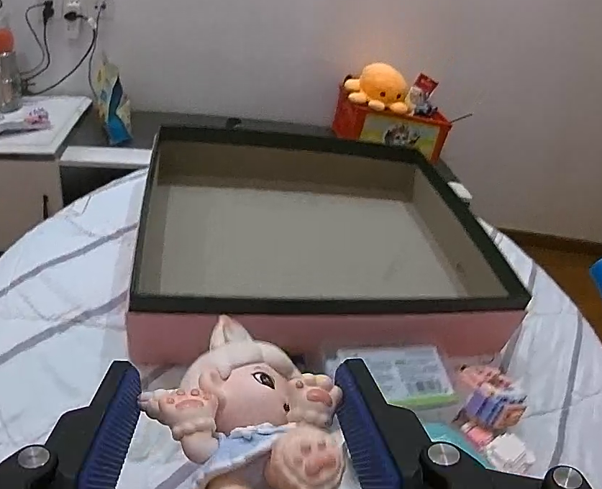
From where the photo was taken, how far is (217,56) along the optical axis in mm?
1262

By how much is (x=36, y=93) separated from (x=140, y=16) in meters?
0.43

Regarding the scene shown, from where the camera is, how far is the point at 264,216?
401 millimetres

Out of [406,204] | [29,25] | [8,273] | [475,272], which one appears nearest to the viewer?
[8,273]

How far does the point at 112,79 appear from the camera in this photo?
101.6 cm

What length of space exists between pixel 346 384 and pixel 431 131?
1.31 meters

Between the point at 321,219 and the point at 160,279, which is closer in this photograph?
the point at 160,279

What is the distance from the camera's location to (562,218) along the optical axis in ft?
6.26

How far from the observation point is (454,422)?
0.25m

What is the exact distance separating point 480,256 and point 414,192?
0.445 feet

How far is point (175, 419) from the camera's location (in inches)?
4.15

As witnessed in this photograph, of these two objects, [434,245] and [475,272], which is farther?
[434,245]

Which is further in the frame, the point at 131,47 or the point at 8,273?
the point at 131,47

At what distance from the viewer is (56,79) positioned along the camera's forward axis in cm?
118.3

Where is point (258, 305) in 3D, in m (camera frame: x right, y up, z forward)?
(-0.023, -0.034, 0.245)

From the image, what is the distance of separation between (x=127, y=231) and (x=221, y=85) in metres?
1.09

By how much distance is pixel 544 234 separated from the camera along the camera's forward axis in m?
1.95

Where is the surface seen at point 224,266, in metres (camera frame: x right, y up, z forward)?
(-0.059, -0.017, 0.338)

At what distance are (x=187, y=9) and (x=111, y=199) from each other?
3.373 feet

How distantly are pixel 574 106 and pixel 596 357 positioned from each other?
1.64m

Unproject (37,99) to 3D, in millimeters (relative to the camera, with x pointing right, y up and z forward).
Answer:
(-818, 472, 1171)

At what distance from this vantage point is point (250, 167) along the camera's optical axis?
1.448 ft

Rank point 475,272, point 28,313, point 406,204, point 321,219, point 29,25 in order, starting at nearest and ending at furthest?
point 28,313
point 475,272
point 321,219
point 406,204
point 29,25
